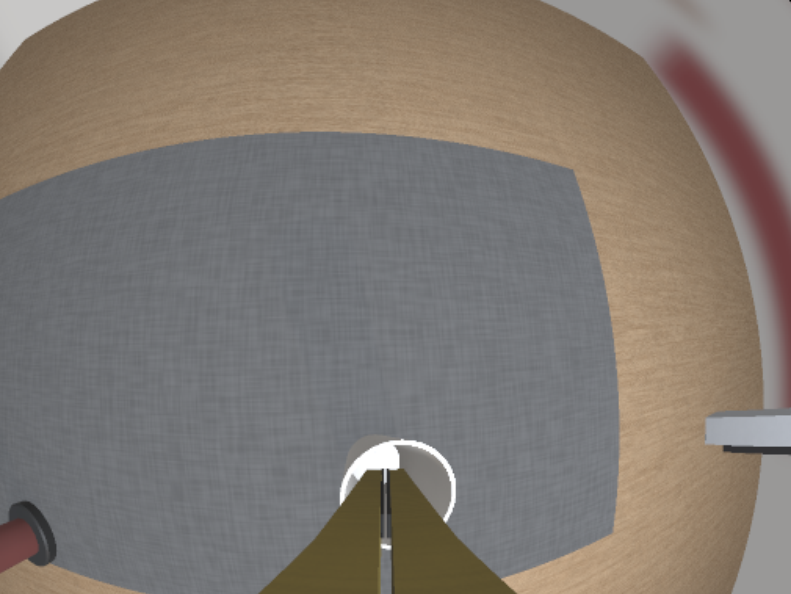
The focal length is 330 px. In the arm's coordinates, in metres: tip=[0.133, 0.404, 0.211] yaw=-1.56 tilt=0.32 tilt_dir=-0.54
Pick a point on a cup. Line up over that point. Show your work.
Cup: at (420, 470)
Where the gripper would land: (348, 424)
Gap right in the image ~ 0.054 m
Gap up in the image ~ -0.035 m
Image right, in the arm's axes = (cos(yaw), sin(yaw)) = (cos(-1.56), sin(-1.56)) = (0.011, -1.000)
Image up, in the arm's axes = (-sin(yaw), cos(yaw)) = (1.000, 0.011)
Move = gap right * image right + gap up * image up = 0.054 * (0.011, -1.000) + (-0.035) * (1.000, 0.011) = (-0.034, -0.054) m
Goal = tip + move = (0.133, 0.404) + (-0.034, -0.054) = (0.099, 0.350) m
Distance to move = sqrt((-0.034)**2 + (-0.054)**2) = 0.064 m
Lined up before moving (within 0.02 m)? 0.064 >= 0.02, so no
